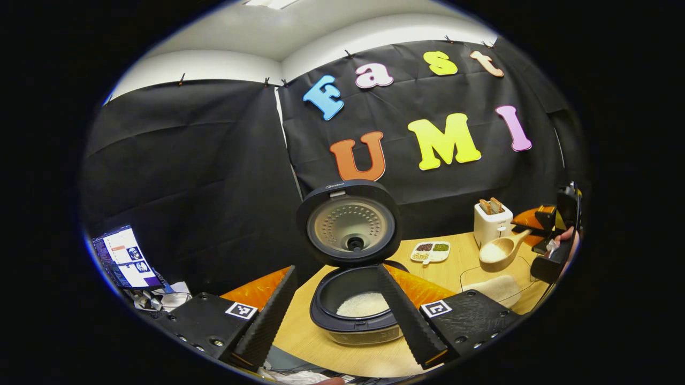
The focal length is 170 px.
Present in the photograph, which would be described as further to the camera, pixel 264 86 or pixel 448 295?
pixel 264 86

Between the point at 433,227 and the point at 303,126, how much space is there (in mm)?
1026

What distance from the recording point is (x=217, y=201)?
692 mm

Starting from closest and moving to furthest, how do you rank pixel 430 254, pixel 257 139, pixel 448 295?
pixel 448 295 < pixel 430 254 < pixel 257 139

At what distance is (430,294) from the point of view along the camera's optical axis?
0.08 metres

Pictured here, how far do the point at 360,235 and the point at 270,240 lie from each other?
70.2cm

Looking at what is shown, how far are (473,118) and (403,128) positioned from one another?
1.333 feet

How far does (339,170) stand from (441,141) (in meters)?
0.58

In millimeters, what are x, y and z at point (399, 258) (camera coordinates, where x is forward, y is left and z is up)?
(597, -235, -289)

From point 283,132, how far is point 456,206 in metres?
1.15

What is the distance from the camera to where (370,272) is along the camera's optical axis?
0.39 meters

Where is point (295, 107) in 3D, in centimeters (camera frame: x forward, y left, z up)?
(102.8, 31.2, 68.5)

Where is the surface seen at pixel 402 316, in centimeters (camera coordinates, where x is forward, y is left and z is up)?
(7.4, -3.9, -8.7)

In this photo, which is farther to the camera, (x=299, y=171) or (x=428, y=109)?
(x=299, y=171)

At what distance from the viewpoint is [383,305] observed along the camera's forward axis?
0.33 meters

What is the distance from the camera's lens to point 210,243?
25.00 inches

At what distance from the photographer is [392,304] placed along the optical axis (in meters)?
0.10

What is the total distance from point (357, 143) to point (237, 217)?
0.78 metres

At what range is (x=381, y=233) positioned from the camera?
0.36m

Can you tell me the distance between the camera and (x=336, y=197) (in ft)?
1.05

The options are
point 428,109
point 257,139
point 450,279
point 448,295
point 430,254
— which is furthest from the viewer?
point 257,139

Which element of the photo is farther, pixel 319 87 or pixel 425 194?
pixel 319 87

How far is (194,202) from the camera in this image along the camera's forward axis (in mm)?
594
